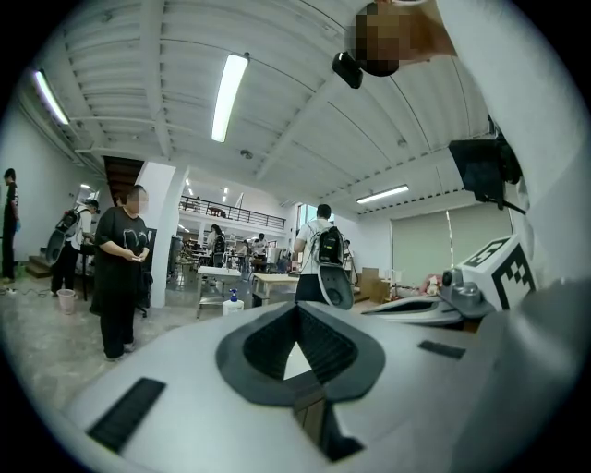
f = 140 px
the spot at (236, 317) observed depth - 76 millimeters
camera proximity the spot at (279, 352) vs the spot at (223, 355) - the spot at (223, 355)
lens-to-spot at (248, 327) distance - 66 millimeters
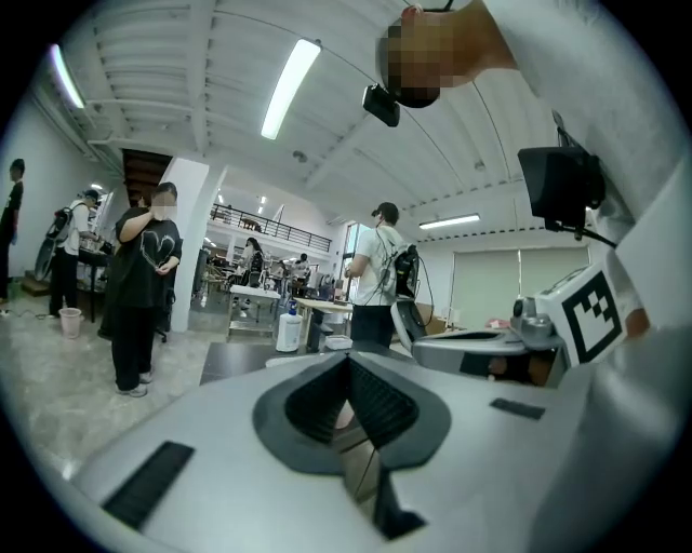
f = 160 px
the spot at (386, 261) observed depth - 1101 millimeters
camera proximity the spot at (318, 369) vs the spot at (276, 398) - the spot at (276, 398)
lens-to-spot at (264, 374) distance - 72 millimeters
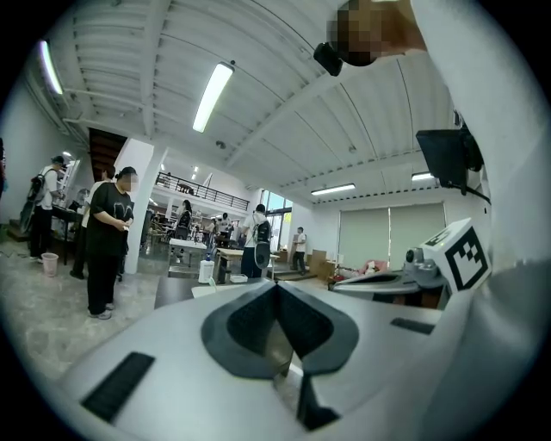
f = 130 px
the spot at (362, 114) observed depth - 1175 millimeters
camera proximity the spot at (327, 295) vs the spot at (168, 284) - the spot at (327, 295)
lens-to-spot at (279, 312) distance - 95 millimeters
